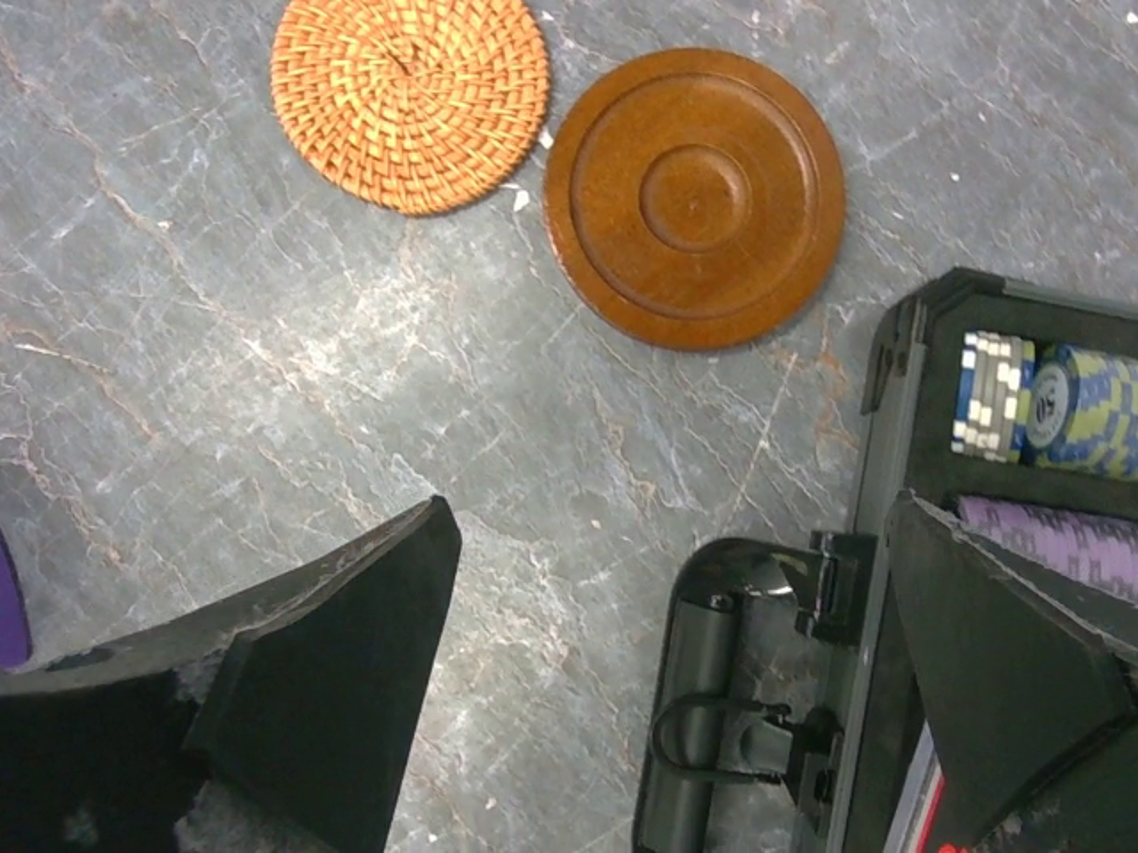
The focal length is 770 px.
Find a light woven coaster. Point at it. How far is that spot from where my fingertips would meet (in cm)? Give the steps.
Where the fingertips would meet: pixel (671, 515), depth ≈ 15.0 cm
Light woven coaster: pixel (408, 79), depth ≈ 27.6 cm
Forward = object depth - fingertip depth = 27.6 - 15.0 = 12.6 cm
Right of the fingertips ≈ -9.6 cm
Down from the fingertips ≈ -14.3 cm
Distance = sqrt(forward^2 + right^2 + down^2) = sqrt(12.6^2 + (-9.6)^2 + (-14.3)^2) = 21.3 cm
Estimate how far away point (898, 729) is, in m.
0.238
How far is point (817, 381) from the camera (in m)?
0.289
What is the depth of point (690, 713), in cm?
26.2
